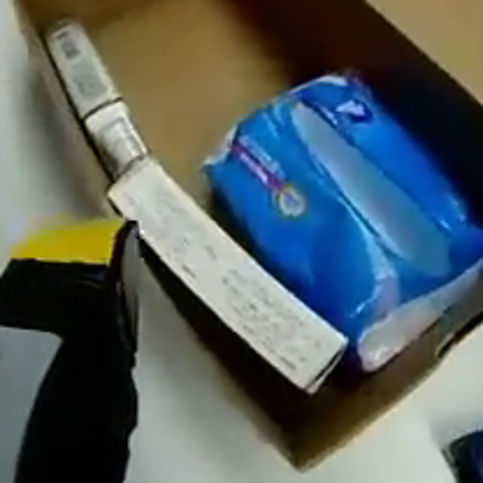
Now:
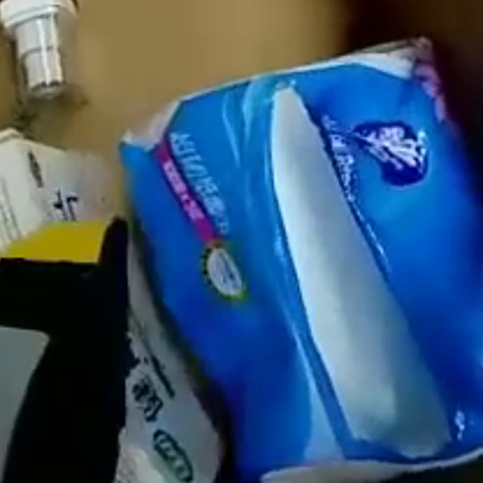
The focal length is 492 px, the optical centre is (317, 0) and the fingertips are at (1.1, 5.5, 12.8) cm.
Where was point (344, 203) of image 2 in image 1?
[344, 142]
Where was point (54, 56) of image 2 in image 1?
[135, 141]
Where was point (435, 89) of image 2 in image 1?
[363, 84]
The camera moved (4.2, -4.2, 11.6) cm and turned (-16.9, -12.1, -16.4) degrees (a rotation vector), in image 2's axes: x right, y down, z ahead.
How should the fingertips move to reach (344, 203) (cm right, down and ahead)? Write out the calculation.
Match in image 1: (344, 142)
Lens distortion: noticeable, but triangulation still works here
With the camera's turn undone = (344, 142) rotated by (16.9, 12.1, 16.4) degrees = (426, 13)
Shift in y = 13 - 203 = -190 px
Pixels from centre = 13 - 0 = 13 px
Depth = (focal length * move down - pixels from centre * move ahead) / shift = (492 * (-4.2) - 13 * 11.6) / (-190) = (-2066.4 - 150.8) / (-190) = -2217.2 / (-190) = 11.7 cm
Right of the camera ≈ 0.7 cm
Down from the camera ≈ 5.1 cm
Offset = (right, down, depth) - fingertips = (0.7, 5.1, 11.7) - (1.1, 5.5, 12.8) = (-0.4, -0.4, -1.1) cm
Between the fingers? yes
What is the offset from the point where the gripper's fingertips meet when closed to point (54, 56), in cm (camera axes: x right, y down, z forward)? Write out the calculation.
Match in image 1: (135, 141)
Lens distortion: noticeable, but triangulation still works here
With the camera's turn undone = (135, 141) rotated by (16.9, 12.1, 16.4) degrees = (239, -48)
Shift in x = 239 - 54 = 185 px
Pixels from centre = 239 - 317 = -78 px
Depth = (focal length * move right - pixels from centre * move ahead) / shift = (492 * 4.2 - (-78) * 11.6) / 185 = (2066.4 - (-904.8)) / 185 = 2971.2 / 185 = 16.1 cm
Right of the camera ≈ -9.6 cm
Down from the camera ≈ 2.1 cm
Offset = (right, down, depth) - fingertips = (-9.6, 2.1, 16.1) - (1.1, 5.5, 12.8) = (-10.7, -3.4, 3.3) cm
Between the fingers? no
